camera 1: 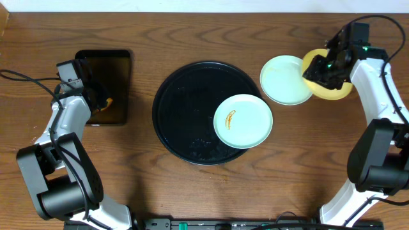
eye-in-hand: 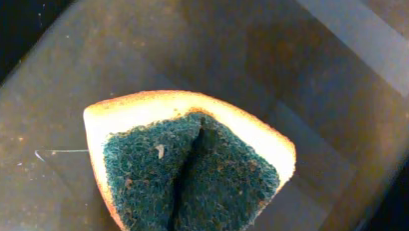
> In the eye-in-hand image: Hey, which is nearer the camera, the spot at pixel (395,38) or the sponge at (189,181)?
The sponge at (189,181) is closer to the camera.
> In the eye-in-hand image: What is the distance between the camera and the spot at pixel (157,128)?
The spot at pixel (157,128) sits about 7.6 cm away.
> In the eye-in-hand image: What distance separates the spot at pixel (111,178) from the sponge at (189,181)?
Approximately 1.9 cm.
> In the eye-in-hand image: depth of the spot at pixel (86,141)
13.6 cm, roughly.
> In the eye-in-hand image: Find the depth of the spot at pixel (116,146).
Close to 7.3 cm.
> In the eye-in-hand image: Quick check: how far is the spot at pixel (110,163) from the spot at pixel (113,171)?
About 0.2 cm, straight-line.
